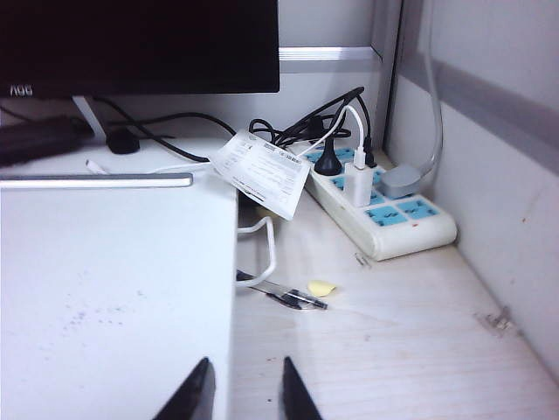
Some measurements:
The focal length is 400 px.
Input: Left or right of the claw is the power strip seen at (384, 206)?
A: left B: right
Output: B
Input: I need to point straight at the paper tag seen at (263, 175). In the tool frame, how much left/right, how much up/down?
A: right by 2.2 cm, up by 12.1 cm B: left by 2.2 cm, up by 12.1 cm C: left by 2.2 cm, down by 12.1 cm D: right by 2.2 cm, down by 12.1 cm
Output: C
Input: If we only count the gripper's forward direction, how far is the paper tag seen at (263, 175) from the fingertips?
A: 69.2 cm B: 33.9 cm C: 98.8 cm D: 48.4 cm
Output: B
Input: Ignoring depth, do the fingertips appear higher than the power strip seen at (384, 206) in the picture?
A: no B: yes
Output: A
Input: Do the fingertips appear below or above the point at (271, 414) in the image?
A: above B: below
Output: A
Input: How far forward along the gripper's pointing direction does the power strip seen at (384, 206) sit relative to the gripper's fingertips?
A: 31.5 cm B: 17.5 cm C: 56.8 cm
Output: A
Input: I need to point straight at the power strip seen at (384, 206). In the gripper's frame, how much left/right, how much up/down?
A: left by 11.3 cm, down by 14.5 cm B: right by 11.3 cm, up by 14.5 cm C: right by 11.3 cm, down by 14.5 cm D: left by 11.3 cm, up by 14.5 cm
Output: C
